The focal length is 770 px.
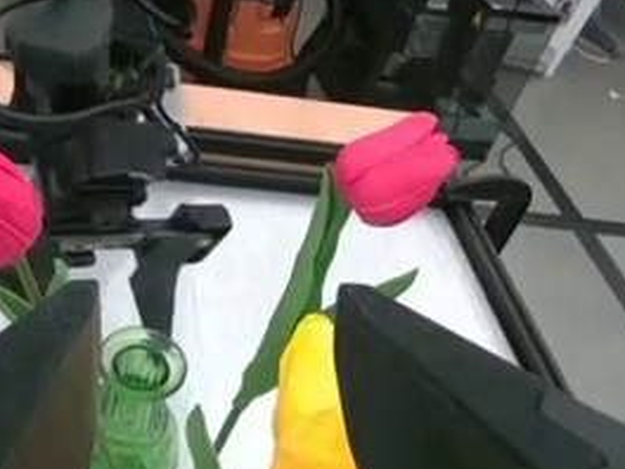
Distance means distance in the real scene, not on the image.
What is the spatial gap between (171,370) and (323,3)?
229.2 centimetres

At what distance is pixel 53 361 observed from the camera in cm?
7.4

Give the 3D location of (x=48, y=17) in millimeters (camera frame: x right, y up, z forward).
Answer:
(-150, 124, 412)

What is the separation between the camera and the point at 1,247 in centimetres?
24.0

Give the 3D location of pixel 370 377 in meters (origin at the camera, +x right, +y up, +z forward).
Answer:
(0.006, -0.017, 0.096)

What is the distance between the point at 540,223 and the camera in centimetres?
246.2

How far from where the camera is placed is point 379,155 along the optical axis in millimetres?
301

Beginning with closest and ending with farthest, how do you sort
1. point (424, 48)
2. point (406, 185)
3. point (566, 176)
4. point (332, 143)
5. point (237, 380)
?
point (406, 185) < point (237, 380) < point (332, 143) < point (424, 48) < point (566, 176)

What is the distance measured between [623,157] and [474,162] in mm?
635

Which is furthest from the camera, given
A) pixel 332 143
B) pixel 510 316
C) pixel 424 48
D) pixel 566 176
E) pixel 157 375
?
pixel 566 176

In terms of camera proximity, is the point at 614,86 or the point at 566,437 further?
the point at 614,86

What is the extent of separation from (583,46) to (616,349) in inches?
74.17

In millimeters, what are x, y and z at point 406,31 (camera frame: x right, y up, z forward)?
(262, 594, 2303)

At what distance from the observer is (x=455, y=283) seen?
0.762 meters

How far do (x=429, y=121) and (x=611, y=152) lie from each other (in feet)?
9.190

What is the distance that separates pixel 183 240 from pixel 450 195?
1.378ft

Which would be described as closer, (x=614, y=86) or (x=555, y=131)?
(x=555, y=131)

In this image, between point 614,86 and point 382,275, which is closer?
point 382,275

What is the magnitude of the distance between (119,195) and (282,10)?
6.123ft

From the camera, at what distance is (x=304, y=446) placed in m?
0.204

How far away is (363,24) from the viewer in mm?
2464

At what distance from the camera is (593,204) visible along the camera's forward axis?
2.626 m

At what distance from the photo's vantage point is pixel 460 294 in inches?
29.61
